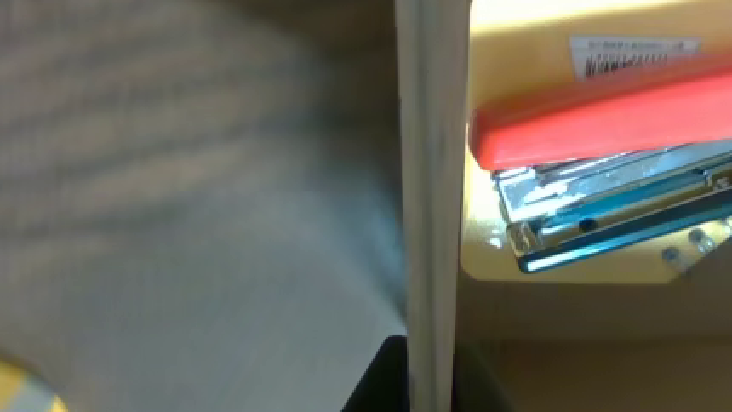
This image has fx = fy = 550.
<question>I need the actual distance from point (200, 256) to point (491, 252), not the on-screen one. A rough figure will do.</question>
<answer>Best guess: 9 cm.</answer>
<question>I'd like the distance from the camera to point (239, 298). A rough figure will do.</question>
<answer>Point (239, 298) sits about 18 cm away.</answer>
<question>Let me know whether point (482, 309) is farther from the camera than 36 cm.</question>
<answer>No</answer>
<question>Give me the range from the camera to point (491, 252). A rough figure will do.</question>
<answer>About 16 cm from the camera.</answer>
<question>Find the distance between point (691, 247) and the camera. A rough figure will do.</question>
<answer>Looks like 16 cm.</answer>
<question>what's the real distance point (239, 298) to point (482, 309)
A rough figure will do.</question>
<answer>Somewhere around 8 cm.</answer>
